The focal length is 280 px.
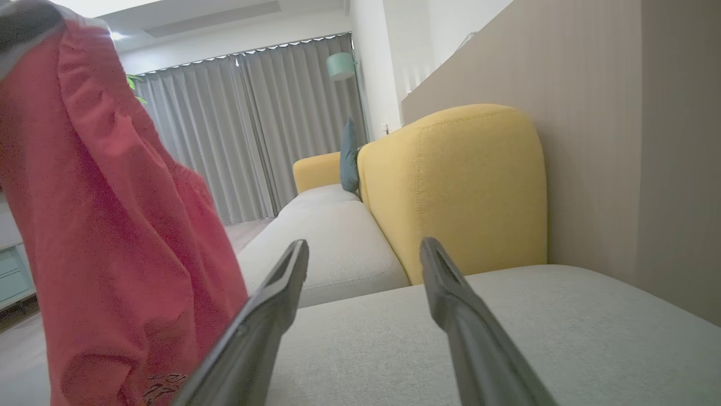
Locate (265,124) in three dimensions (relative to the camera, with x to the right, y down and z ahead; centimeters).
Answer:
(-122.0, -129.5, 354.3)

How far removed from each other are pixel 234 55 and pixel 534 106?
12.411 ft

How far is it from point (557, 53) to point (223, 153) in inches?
148.50

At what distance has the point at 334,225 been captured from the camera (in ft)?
3.623

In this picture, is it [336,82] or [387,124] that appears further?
[336,82]

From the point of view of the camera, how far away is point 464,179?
558 mm

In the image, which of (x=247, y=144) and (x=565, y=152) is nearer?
(x=565, y=152)

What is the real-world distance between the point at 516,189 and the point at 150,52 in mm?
4372

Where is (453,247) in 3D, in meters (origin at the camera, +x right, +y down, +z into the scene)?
(0.198, 0.046, 0.592)

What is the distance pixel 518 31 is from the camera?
61.2 centimetres

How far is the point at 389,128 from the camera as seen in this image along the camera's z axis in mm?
2185

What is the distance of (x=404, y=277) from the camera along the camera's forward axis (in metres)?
0.707

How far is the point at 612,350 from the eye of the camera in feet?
0.917

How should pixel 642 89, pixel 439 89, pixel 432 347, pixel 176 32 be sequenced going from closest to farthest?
pixel 432 347 < pixel 642 89 < pixel 439 89 < pixel 176 32

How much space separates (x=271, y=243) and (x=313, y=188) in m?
2.005

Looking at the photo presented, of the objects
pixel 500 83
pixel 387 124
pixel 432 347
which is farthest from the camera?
pixel 387 124

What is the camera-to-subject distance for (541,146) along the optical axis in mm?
567

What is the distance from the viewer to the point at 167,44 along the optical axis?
320.9 cm

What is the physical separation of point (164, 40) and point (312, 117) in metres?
1.930

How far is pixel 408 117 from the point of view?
1698mm

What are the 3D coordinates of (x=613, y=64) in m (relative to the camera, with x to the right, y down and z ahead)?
(0.398, -0.254, 0.418)

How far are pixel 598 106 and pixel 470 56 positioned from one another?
497 millimetres

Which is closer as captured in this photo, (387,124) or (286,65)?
(387,124)
